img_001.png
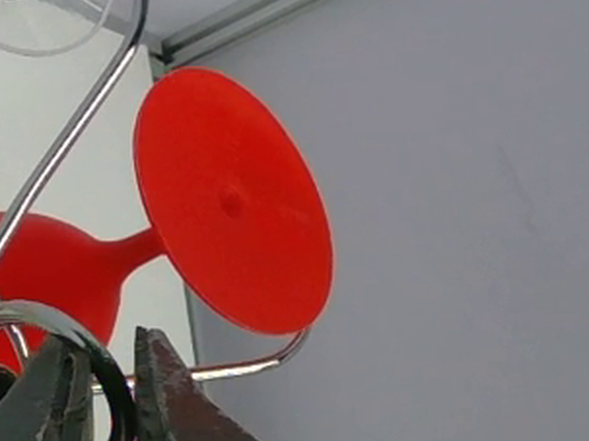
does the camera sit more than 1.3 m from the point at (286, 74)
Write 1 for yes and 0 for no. 0
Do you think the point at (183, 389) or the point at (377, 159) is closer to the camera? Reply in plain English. In this photo, of the point at (183, 389) and the point at (377, 159), the one closer to the camera is the point at (183, 389).
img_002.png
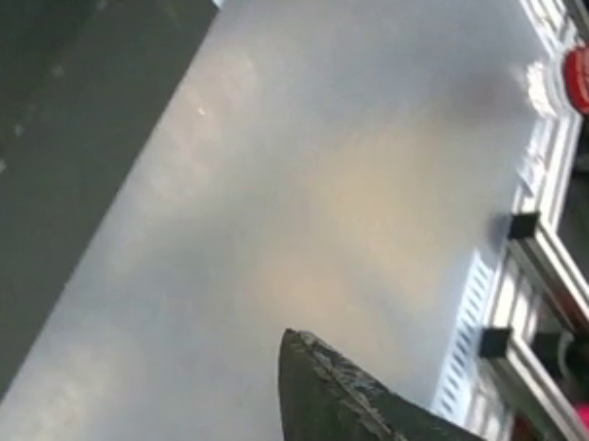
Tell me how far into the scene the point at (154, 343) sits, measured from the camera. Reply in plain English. From the lens, the point at (154, 343) is about 0.451 m away.
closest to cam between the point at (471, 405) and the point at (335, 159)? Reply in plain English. In the comparison between the point at (471, 405) and the point at (335, 159), the closer to the camera is the point at (335, 159).
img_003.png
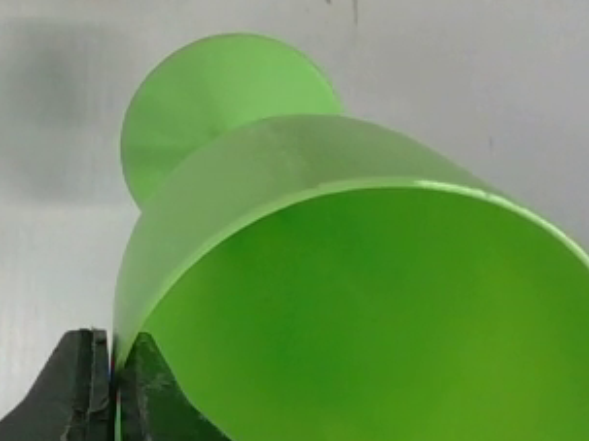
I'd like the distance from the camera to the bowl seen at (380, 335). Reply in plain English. The distance from the camera to the bowl seen at (380, 335) comes out to 0.179 m.
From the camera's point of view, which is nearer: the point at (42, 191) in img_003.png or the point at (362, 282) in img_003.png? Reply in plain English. For the point at (42, 191) in img_003.png versus the point at (362, 282) in img_003.png, closer to the camera is the point at (362, 282) in img_003.png.
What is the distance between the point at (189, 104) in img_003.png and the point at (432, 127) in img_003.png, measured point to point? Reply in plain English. Between the point at (189, 104) in img_003.png and the point at (432, 127) in img_003.png, the distance is 0.227 m.
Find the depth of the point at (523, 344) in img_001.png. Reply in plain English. In camera coordinates, the point at (523, 344) in img_001.png has a depth of 0.699 m.
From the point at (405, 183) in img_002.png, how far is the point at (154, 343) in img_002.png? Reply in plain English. Measured in 3D, the distance from the point at (405, 183) in img_002.png to the point at (154, 343) in img_002.png is 0.291 m.
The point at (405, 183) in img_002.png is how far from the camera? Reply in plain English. The image puts the point at (405, 183) in img_002.png at a depth of 0.677 m.
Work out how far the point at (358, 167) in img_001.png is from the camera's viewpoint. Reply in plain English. The distance from the camera to the point at (358, 167) in img_001.png is 0.798 m.
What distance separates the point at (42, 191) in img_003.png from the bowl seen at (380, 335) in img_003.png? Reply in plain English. The point at (42, 191) in img_003.png and the bowl seen at (380, 335) in img_003.png are 0.207 m apart.
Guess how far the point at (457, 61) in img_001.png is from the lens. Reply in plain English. The point at (457, 61) in img_001.png is at a depth of 0.770 m.
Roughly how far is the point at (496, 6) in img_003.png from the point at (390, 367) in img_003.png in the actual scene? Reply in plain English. The point at (496, 6) in img_003.png and the point at (390, 367) in img_003.png sit about 0.355 m from each other.
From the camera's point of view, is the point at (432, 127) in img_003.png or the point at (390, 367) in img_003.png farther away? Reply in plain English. Given the point at (390, 367) in img_003.png and the point at (432, 127) in img_003.png, the farther one from the lens is the point at (432, 127) in img_003.png.
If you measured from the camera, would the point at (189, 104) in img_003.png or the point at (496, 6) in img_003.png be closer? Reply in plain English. Weighing the point at (189, 104) in img_003.png against the point at (496, 6) in img_003.png for camera distance, the nearer is the point at (189, 104) in img_003.png.
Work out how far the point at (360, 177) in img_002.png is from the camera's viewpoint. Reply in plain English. The scene depth at the point at (360, 177) in img_002.png is 0.629 m.
